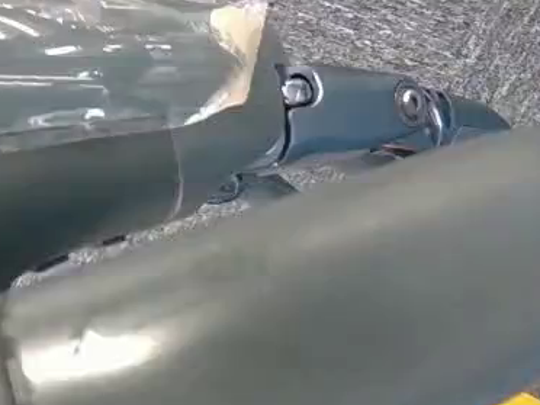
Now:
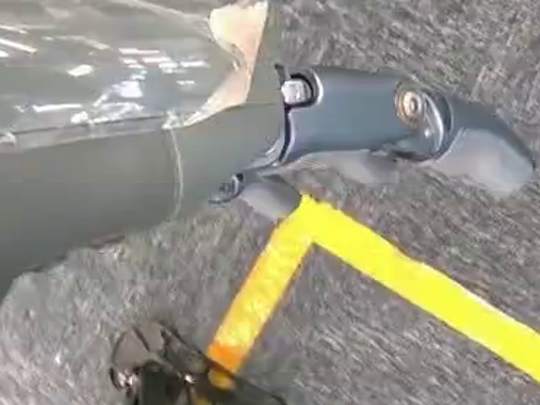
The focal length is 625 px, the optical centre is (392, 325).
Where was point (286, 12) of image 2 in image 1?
hidden
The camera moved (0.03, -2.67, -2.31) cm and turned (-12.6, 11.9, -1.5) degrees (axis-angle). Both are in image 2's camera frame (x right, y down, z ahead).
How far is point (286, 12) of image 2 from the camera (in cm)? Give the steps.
Same point in image 1: hidden, so can't triangulate
Estimated depth ≈ 47.6 cm
